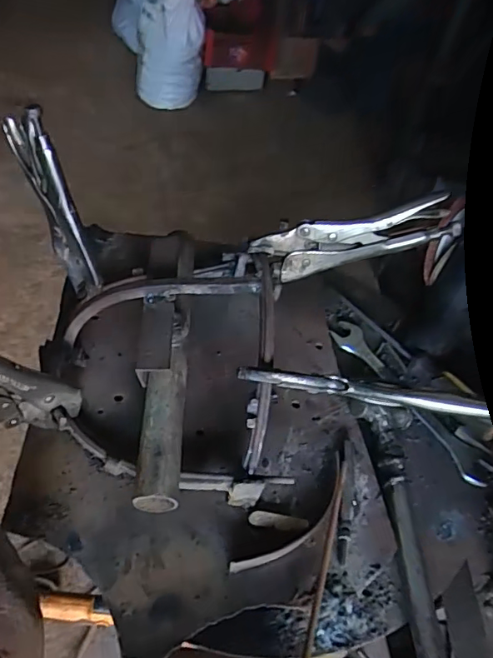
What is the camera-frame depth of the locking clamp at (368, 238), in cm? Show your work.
Opposite edges: (247, 253), (447, 198)
Physical size parallel to the image plane ≈ 17.8 cm
Apparent size = √((447 − 247)² + (253 − 198)²) = 207 px
Focal length ≈ 520 px
Depth = focal length × physical size ÷ apparent size = 520 × 17.8 ÷ 207 = 44.7 cm
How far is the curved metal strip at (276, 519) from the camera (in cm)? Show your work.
Opposite edges: (229, 565), (342, 485)
Physical size parallel to the image plane ≈ 11.0 cm
Apparent size = √((342 − 229)² + (565 − 485)²) = 138 px
Depth = focal length × physical size ÷ apparent size = 520 × 11.0 ÷ 138 = 41.4 cm
